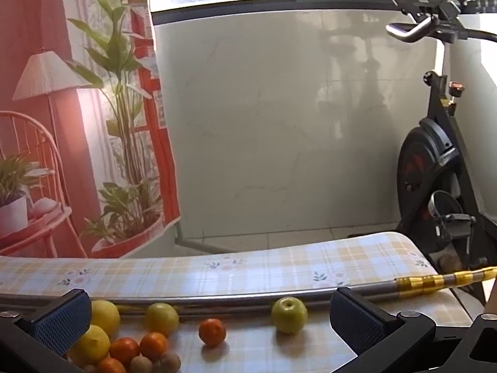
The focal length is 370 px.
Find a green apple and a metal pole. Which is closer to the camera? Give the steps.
Green apple: at (289, 314), depth ≈ 43.8 cm
Metal pole: at (228, 298), depth ≈ 49.9 cm
Depths: 43.8 < 49.9
Answer: green apple
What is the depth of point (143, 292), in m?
0.584
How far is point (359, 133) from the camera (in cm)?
146.9
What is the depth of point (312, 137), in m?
1.496
